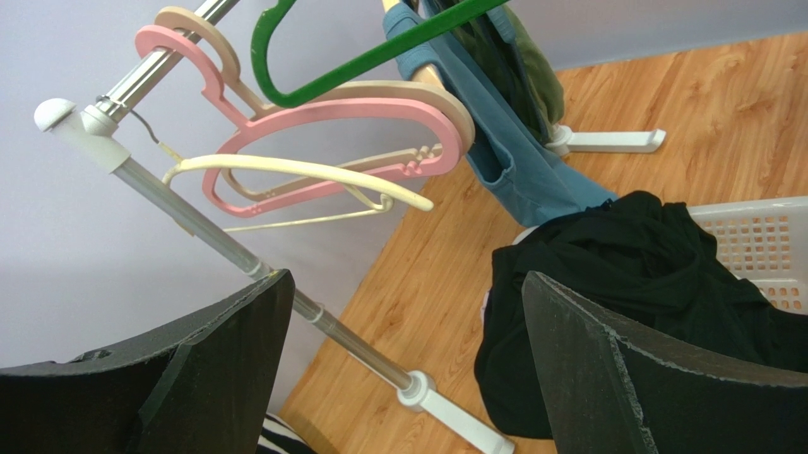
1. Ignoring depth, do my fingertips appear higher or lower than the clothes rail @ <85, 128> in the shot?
Lower.
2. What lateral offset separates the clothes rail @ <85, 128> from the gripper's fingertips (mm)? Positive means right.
-264
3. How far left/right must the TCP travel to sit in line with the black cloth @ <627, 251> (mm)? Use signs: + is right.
230
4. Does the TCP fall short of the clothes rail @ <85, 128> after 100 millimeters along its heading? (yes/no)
Yes.
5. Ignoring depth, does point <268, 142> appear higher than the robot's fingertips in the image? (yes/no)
Yes.
